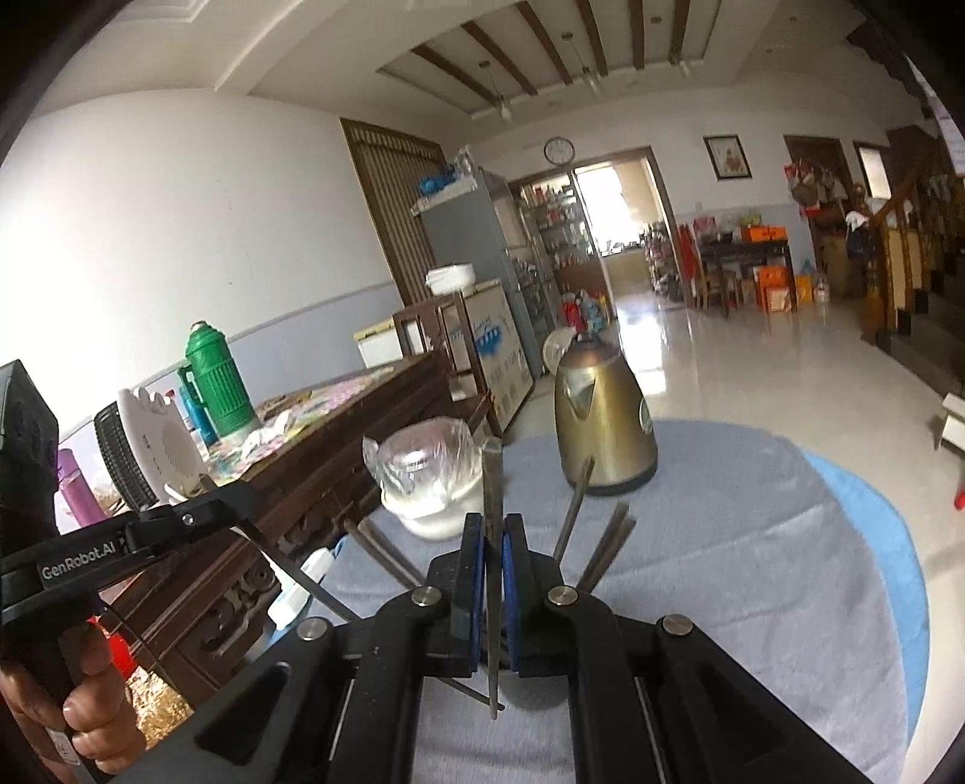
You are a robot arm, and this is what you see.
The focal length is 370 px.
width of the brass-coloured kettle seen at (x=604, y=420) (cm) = 13.6
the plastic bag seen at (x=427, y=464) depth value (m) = 0.512
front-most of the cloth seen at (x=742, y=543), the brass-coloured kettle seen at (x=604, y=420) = cloth
